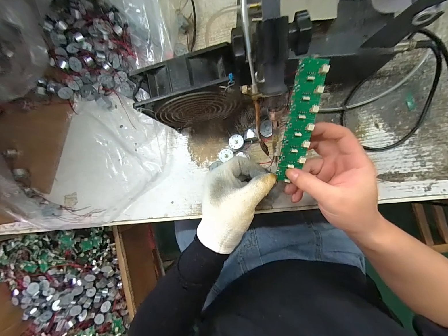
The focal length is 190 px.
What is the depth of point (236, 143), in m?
0.297
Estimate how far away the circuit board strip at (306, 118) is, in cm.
21.9
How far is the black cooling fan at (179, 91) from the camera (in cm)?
25.9
